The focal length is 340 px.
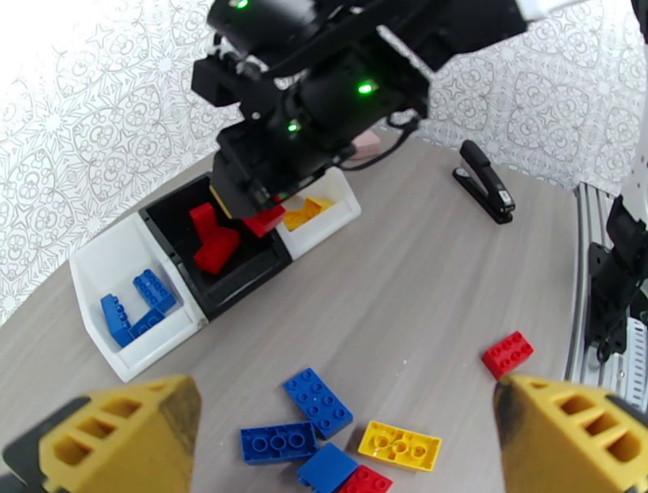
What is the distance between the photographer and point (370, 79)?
16.3 centimetres

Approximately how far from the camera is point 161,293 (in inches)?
13.83

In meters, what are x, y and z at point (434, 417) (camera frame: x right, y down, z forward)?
(0.087, 0.167, 0.267)

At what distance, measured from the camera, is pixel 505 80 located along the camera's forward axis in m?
0.558

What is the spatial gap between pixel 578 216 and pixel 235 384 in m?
0.602

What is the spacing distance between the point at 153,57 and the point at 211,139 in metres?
0.243

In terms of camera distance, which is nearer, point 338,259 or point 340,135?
point 340,135

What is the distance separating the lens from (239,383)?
0.298 m

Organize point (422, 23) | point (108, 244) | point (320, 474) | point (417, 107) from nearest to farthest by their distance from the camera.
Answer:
point (422, 23)
point (417, 107)
point (320, 474)
point (108, 244)

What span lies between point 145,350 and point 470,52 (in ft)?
1.191

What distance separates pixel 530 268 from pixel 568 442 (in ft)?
1.318

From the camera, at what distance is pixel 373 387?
0.295 meters

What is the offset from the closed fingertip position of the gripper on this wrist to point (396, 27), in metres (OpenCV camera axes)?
(0.025, -0.150, 0.050)

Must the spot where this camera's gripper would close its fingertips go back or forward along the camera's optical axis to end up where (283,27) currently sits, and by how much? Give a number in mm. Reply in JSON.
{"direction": "forward", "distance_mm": 55}

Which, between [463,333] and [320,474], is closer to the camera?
[320,474]

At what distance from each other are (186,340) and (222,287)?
0.257ft

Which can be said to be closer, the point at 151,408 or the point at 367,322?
the point at 151,408

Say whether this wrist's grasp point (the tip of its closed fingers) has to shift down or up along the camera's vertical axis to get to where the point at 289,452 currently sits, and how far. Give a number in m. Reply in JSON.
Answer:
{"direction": "down", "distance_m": 0.132}

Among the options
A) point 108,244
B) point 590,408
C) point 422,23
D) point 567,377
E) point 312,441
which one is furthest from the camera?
point 108,244

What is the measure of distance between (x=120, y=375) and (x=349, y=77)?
331 mm

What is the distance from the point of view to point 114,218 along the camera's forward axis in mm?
529

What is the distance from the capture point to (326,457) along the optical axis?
21.8cm

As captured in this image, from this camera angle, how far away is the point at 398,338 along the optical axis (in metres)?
0.335

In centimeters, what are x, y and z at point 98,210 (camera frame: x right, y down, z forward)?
(-44.3, -4.6, 49.2)

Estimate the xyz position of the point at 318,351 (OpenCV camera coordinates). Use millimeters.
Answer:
(-22, 116, 327)

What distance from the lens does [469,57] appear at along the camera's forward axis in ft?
1.879

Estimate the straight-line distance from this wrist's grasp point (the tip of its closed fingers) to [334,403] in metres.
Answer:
0.202
